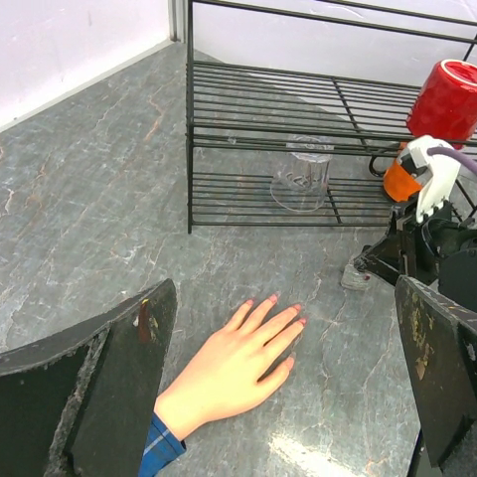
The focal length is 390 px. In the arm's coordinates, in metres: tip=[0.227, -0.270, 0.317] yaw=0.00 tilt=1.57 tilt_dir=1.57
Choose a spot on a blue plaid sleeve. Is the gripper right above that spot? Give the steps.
Blue plaid sleeve: pixel (162, 449)
Going straight down, the gripper lands at: (242, 453)
Offset right in the image ≈ -0.070 m
Offset up in the image ≈ -0.009 m
Image right, in the arm's axes = (cos(yaw), sin(yaw)) = (cos(0.00), sin(0.00)) = (1.000, 0.000)
Image up, in the arm's axes = (-sin(yaw), cos(yaw)) = (0.000, 1.000)
Move = offset right × image right + offset up × image up = -0.070 × (1.000, 0.000) + (-0.009) × (0.000, 1.000) = (-0.070, -0.009) m
New position = tip + move = (0.227, -0.270) + (-0.070, -0.009) = (0.157, -0.279) m
Length of the move = √((-0.070)² + (-0.009)²) = 0.071 m
Lined up (within 0.02 m)? 0.071 ≥ 0.02, so no
